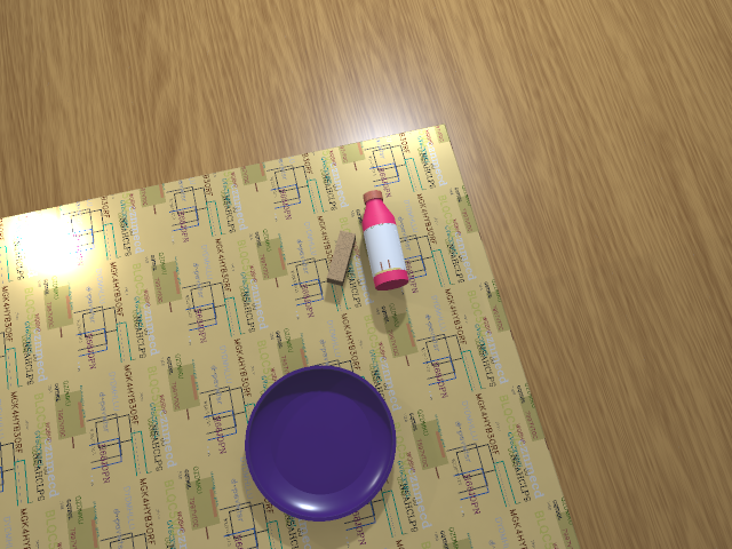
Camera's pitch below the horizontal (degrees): 73
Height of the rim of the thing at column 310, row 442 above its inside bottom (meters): 0.021
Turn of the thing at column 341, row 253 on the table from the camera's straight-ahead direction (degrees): 11
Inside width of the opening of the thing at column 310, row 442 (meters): 0.199
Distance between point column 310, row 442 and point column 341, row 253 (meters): 0.279
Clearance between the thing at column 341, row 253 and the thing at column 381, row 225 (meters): 0.012
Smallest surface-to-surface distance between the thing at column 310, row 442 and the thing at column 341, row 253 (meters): 0.126
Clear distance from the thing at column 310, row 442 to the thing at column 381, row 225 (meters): 0.127
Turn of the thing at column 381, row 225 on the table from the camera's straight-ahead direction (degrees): 14
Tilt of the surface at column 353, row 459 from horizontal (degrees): 0
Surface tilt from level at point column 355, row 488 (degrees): 22
